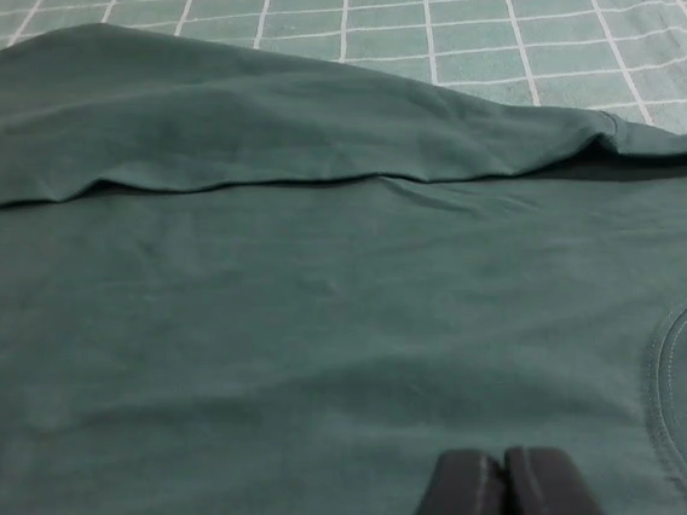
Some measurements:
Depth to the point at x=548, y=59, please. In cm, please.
55.7 centimeters

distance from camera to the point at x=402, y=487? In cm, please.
32.2 centimeters

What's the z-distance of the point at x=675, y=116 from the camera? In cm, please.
49.0 centimeters

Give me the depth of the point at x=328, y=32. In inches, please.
24.4 inches

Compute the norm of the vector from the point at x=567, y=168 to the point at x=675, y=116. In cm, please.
6.7 centimeters

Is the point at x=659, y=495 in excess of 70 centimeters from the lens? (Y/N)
N

